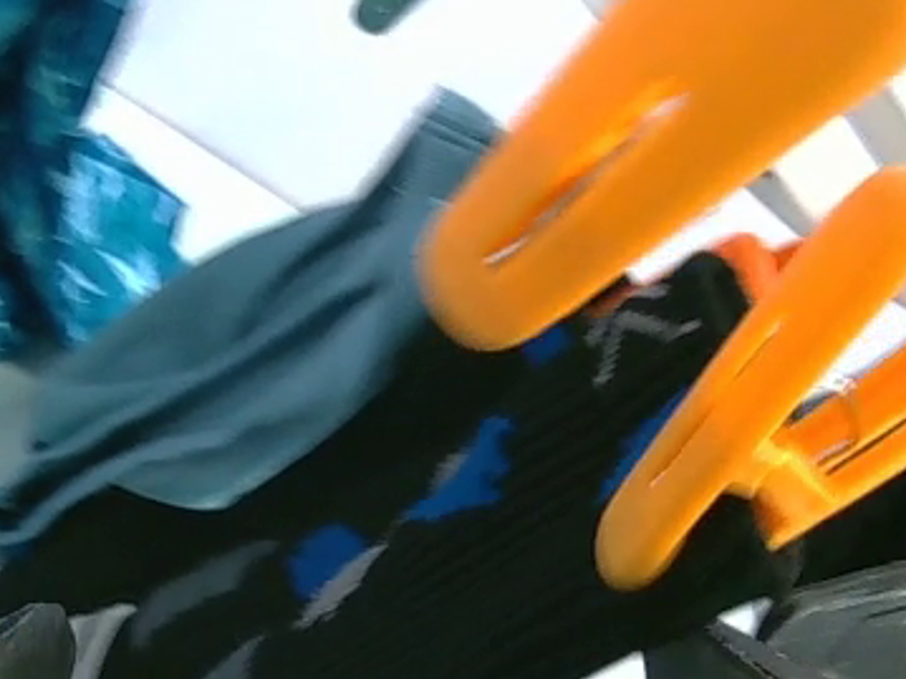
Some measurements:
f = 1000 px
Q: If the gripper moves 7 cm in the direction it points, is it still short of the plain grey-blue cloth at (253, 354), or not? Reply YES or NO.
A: YES
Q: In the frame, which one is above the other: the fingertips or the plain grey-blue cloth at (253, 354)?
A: the plain grey-blue cloth at (253, 354)
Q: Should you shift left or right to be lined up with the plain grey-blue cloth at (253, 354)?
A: left
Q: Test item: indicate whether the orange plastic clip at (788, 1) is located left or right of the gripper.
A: right
